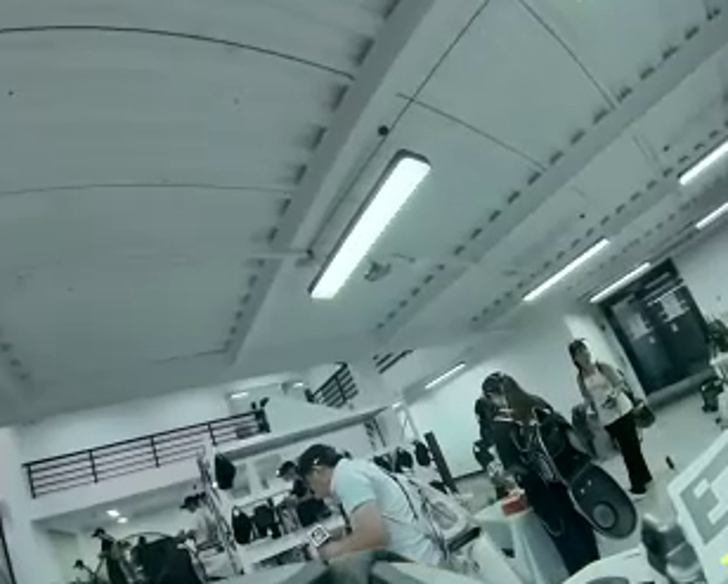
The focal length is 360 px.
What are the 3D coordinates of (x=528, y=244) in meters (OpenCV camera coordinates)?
(1.985, -0.638, 4.286)

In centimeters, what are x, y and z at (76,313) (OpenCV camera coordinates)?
(-198.9, 3.8, 211.4)

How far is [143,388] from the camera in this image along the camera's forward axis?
9.701 feet

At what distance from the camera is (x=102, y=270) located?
1.985 metres

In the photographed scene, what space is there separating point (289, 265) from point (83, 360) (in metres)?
1.947

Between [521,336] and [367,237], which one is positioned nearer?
[367,237]

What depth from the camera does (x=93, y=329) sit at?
7.624 ft

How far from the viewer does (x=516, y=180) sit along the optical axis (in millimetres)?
3079

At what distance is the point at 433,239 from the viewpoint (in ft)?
11.230

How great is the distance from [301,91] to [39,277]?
180.0 centimetres

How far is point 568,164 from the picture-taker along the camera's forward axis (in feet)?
9.590

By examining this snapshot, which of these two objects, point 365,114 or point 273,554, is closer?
point 365,114

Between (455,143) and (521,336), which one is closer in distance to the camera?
(455,143)

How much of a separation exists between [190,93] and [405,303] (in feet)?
11.140

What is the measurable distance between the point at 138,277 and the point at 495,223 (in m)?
3.106

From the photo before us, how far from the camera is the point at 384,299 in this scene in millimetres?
4109

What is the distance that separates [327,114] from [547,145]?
6.167ft

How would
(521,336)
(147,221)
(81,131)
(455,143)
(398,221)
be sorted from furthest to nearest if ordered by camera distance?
(521,336) → (398,221) → (455,143) → (147,221) → (81,131)

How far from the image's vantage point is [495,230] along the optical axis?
11.531 feet

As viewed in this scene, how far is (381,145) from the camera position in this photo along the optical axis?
221.5 centimetres

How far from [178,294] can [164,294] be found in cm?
11.1

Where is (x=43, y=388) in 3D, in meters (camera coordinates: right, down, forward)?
(-2.817, 0.669, 2.413)

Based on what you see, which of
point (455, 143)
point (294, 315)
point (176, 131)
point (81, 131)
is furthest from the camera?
point (294, 315)
